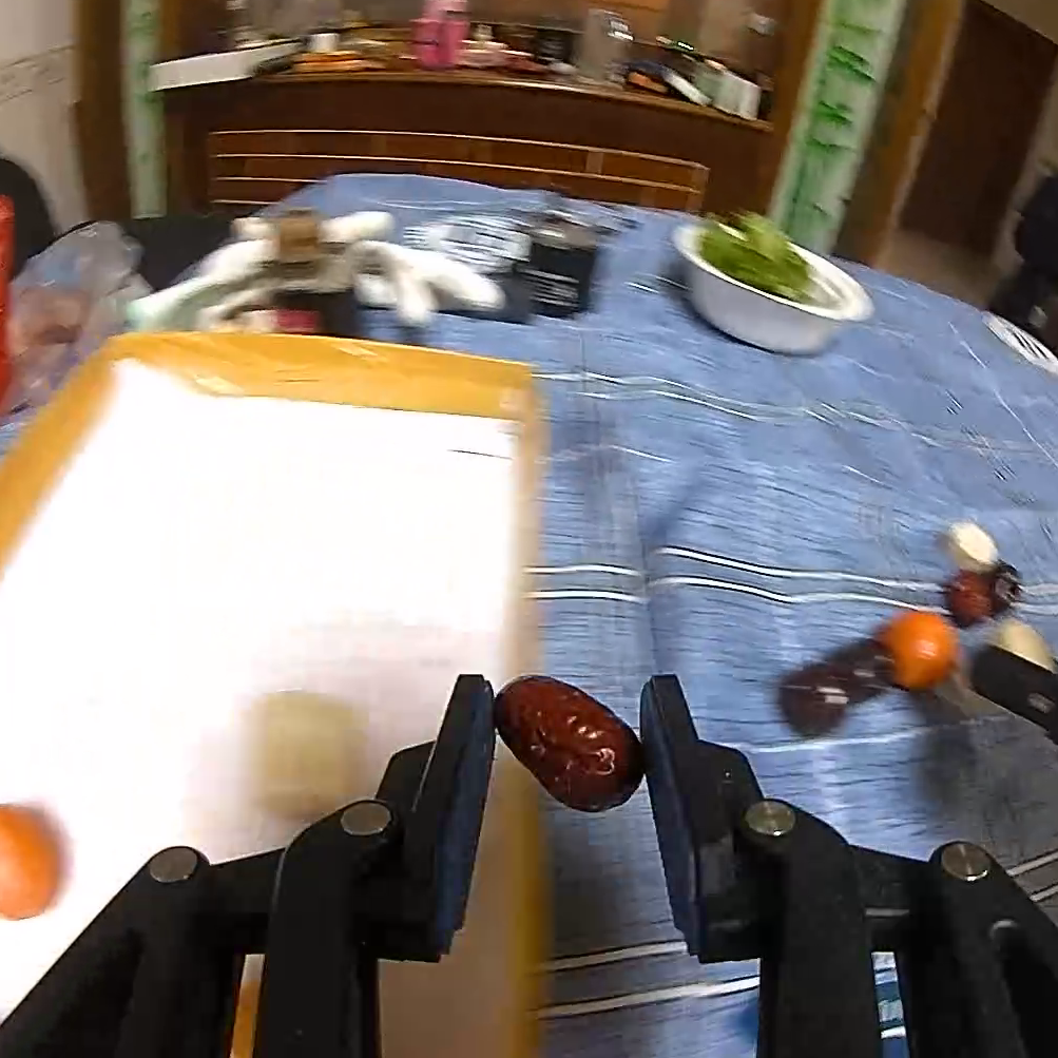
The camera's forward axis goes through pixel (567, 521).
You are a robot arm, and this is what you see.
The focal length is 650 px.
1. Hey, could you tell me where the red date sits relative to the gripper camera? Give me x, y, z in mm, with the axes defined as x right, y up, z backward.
(0, -41, -109)
